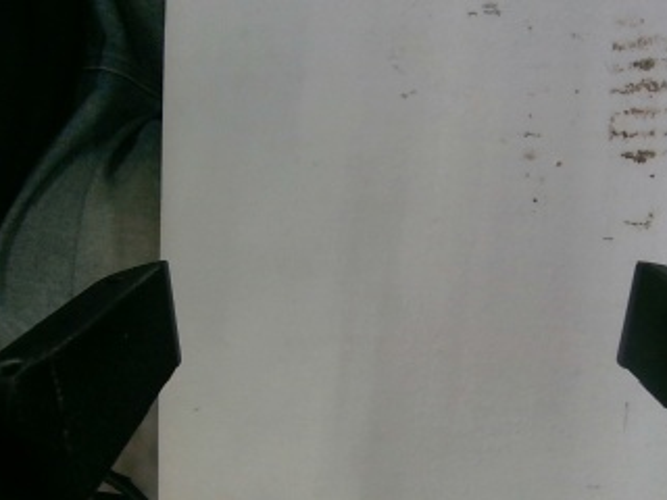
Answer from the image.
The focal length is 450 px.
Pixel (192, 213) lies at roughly twenty-three centimetres from the camera.
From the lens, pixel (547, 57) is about twenty-two centimetres away.
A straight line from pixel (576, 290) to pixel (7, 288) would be thirty-five centimetres long.
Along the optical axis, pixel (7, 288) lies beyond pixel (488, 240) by nine centimetres.
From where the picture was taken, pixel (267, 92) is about twenty-three centimetres away.
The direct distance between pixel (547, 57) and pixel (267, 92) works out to fourteen centimetres.
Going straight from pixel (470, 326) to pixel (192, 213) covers fifteen centimetres.
